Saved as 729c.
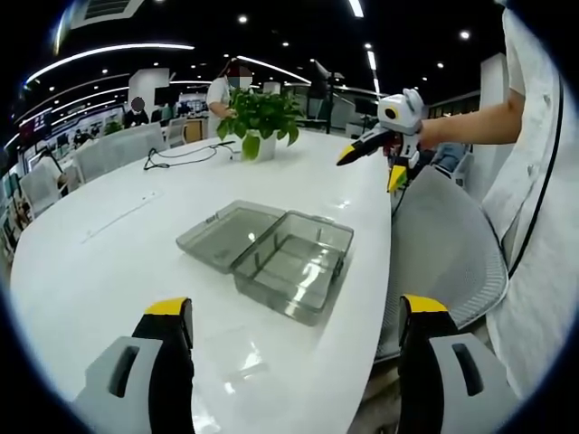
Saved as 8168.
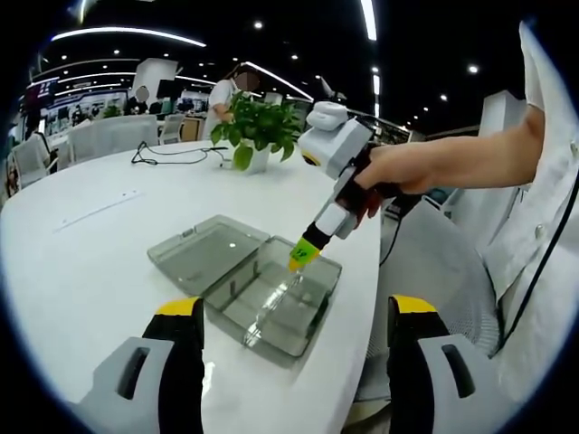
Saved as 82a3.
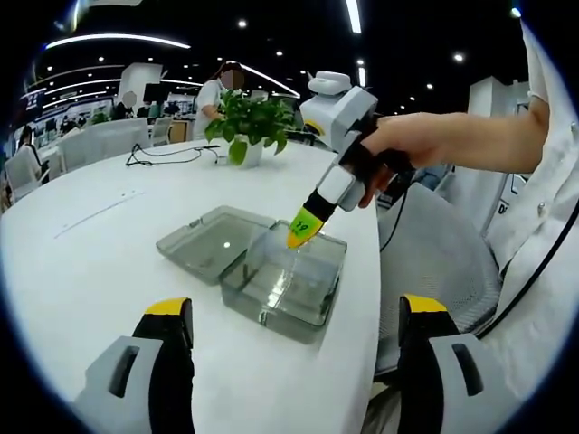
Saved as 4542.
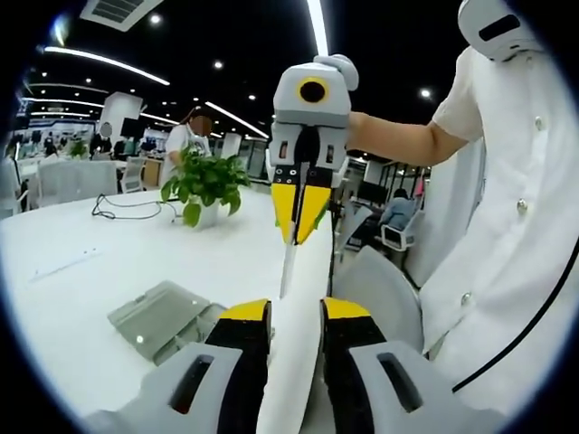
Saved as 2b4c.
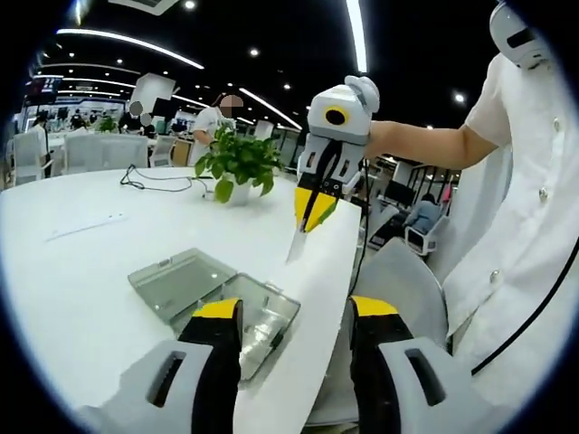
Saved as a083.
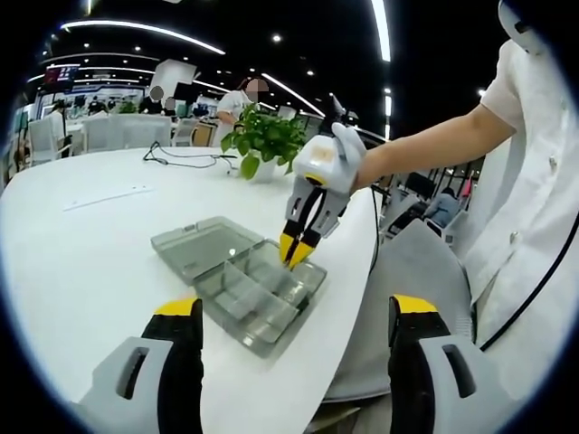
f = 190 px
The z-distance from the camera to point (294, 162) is 21 cm.
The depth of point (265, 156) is 69 cm.
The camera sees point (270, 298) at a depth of 20 cm.
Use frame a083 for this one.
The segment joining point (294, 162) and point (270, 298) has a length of 16 cm.
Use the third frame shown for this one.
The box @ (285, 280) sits 25 cm from the camera.
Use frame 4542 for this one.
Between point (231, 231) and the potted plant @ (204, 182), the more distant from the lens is point (231, 231).
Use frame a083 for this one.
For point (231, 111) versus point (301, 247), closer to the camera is point (301, 247).
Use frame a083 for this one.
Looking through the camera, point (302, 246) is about 26 cm away.
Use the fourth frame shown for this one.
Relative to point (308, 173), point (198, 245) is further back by 39 cm.
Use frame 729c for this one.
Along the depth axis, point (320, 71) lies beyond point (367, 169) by 88 cm.
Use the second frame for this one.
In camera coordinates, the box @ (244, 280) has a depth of 25 cm.
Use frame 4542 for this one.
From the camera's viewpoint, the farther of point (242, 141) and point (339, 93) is point (242, 141).
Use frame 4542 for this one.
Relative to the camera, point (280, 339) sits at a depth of 29 cm.
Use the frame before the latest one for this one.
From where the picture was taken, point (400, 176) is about 479 cm away.
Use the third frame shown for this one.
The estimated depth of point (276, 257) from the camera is 30 cm.
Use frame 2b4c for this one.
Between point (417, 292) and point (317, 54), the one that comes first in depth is point (417, 292).
